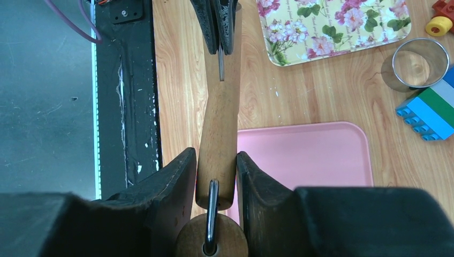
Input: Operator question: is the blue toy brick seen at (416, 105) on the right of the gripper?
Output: yes
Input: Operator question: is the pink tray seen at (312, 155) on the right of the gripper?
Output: yes
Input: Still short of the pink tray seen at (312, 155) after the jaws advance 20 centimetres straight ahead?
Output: no
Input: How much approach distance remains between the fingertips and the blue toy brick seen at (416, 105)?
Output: 14.2 centimetres or so.
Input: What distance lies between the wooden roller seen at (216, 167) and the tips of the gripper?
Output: Distance is 2.8 centimetres.
